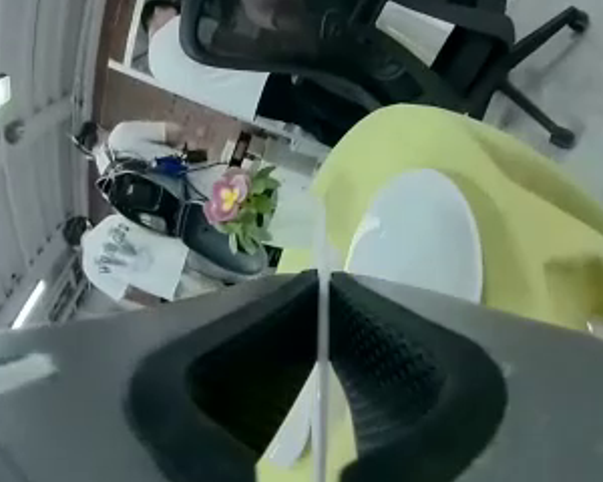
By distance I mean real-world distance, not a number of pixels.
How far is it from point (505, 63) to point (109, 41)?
317.1 centimetres

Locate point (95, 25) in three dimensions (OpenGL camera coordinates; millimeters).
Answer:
(-1972, 1773, -2028)

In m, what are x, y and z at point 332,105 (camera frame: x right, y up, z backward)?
(0.147, 0.640, -1.352)

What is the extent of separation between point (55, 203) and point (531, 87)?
4.818 meters

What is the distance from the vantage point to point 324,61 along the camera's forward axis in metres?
0.600

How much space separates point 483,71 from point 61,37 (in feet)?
11.256

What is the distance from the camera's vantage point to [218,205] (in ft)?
1.257

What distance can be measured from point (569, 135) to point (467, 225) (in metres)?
0.830

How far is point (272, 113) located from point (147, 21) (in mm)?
860

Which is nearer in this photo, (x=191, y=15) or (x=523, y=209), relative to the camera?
(x=523, y=209)

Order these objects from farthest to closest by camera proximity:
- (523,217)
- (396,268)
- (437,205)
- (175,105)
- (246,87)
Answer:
(175,105) > (246,87) > (396,268) > (437,205) > (523,217)

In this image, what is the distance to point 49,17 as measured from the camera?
5.746ft

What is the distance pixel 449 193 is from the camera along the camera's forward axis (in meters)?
0.168

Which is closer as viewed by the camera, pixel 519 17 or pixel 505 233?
pixel 505 233

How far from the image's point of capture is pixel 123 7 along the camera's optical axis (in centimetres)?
195.3

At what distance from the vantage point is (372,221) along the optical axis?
246 mm

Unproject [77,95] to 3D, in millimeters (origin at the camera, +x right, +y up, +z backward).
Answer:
(-2386, 1305, -2558)

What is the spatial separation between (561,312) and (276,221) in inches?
12.04

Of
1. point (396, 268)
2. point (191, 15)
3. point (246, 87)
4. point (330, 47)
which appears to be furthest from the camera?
point (246, 87)

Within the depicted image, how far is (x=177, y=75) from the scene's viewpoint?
1257mm

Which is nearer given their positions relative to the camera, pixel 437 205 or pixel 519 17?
pixel 437 205

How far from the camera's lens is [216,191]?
38.9cm

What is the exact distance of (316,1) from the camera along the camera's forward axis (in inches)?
19.18
